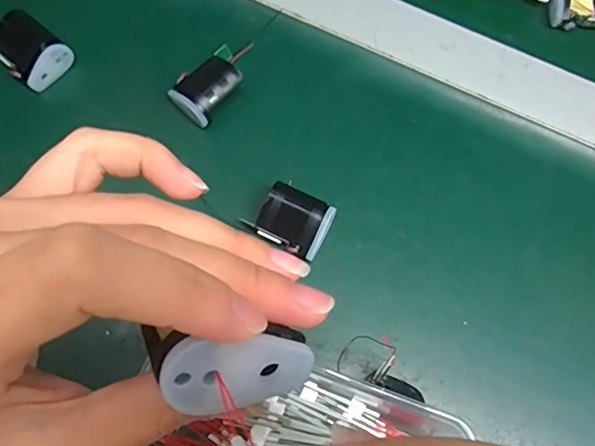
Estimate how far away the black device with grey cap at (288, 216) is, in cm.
32.7
